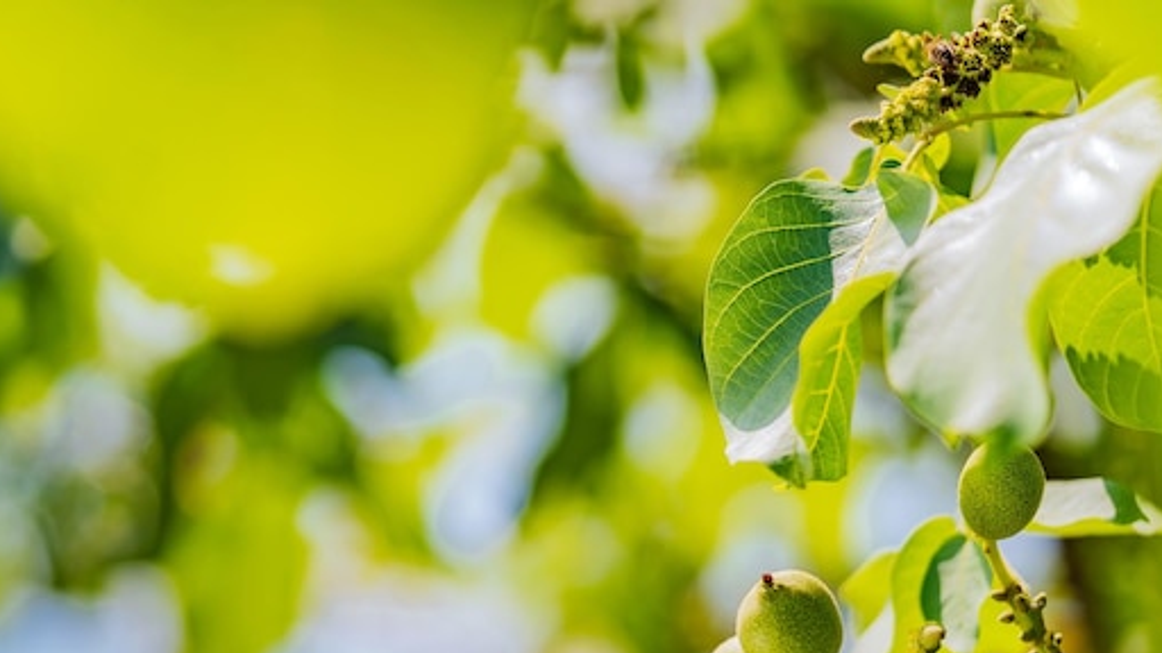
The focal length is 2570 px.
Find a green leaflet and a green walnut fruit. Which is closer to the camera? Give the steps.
Green leaflet: pixel (1013, 257), depth: about 60.4 cm
Green walnut fruit: pixel (790, 626), depth: about 81.1 cm
Compare the depths: 60.4 < 81.1
Closer: green leaflet
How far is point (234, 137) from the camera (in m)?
0.378
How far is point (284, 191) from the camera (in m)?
0.379
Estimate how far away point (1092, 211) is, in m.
0.601
